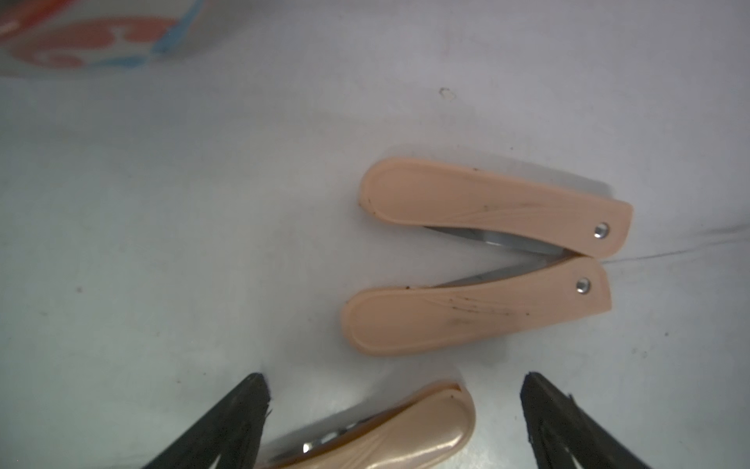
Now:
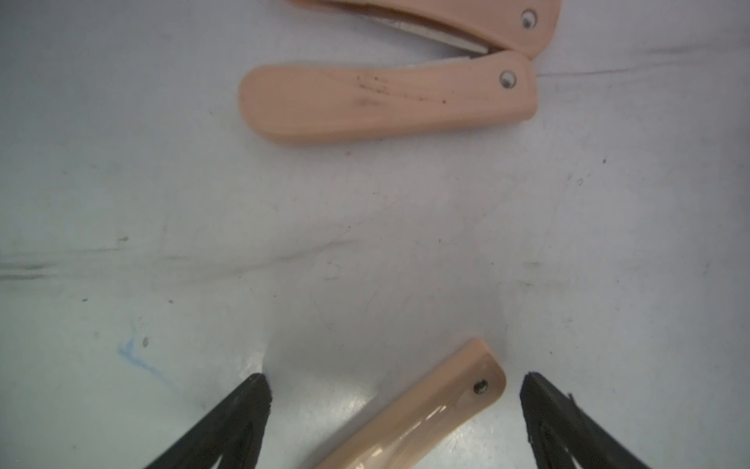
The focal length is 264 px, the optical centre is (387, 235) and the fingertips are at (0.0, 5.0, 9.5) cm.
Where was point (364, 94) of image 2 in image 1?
[457, 315]
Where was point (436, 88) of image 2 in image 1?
[519, 302]
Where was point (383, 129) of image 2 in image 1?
[471, 339]
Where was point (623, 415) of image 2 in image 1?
out of view
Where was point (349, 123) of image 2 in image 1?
[443, 340]
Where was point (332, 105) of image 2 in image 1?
[428, 326]
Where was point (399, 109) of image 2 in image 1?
[487, 324]
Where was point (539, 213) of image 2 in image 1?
[606, 385]
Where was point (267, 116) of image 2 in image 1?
[371, 340]
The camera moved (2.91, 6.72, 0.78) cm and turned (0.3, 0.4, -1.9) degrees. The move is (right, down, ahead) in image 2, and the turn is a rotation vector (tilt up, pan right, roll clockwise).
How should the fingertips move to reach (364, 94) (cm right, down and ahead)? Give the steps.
Match in image 1: (457, 315)
Lens distortion: small
Without the rotation = (457, 315) rotated by (-0.3, -0.4, 1.9) degrees = (452, 319)
Disparity in y = 319 − 94 = 225 px
Pixels from centre = 319 − 235 = 84 px
Depth = (focal length × move down − pixels from centre × move ahead) ÷ disparity = (264 × 6.72 − 84 × 0.78) ÷ 225 = (1774.08 − 65.52) ÷ 225 = 1708.56 ÷ 225 = 7.6 cm
Right of the camera ≈ -0.7 cm
Down from the camera ≈ -3.8 cm
From the fingertips = (right, down, depth) − fingertips = (-0.7, -3.8, 7.6) − (0.0, 5.0, 9.5) = (-0.7, -8.8, -1.9) cm
Would closing now pinch that exact spot? no
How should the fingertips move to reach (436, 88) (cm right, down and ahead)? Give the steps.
Match in image 1: (519, 302)
Lens distortion: small
Without the rotation = (519, 302) rotated by (-0.3, -0.4, 1.9) degrees = (515, 308)
Disparity in y = 308 − 88 = 220 px
Pixels from centre = 308 − 235 = 73 px
Depth = (focal length × move down − pixels from centre × move ahead) ÷ disparity = (264 × 6.72 − 73 × 0.78) ÷ 220 = (1774.08 − 56.94) ÷ 220 = 1717.14 ÷ 220 = 7.8 cm
Right of the camera ≈ 1.4 cm
Down from the camera ≈ -4.0 cm
From the fingertips = (right, down, depth) − fingertips = (1.4, -4.0, 7.8) − (0.0, 5.0, 9.5) = (1.4, -9.0, -1.7) cm
Would closing now pinch that exact spot? no
